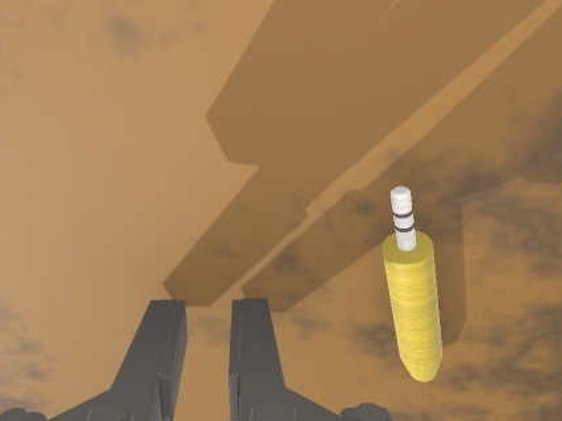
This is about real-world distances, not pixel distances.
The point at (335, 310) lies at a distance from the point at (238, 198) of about 3.9cm.
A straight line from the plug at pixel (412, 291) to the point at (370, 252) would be 1.2cm long.
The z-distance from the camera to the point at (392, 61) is 8.8cm.
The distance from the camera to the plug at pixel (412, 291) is 10.8cm.
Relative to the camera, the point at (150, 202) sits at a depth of 10.7cm.
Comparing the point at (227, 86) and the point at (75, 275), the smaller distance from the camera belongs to the point at (227, 86).
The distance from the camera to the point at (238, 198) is 10.6cm.
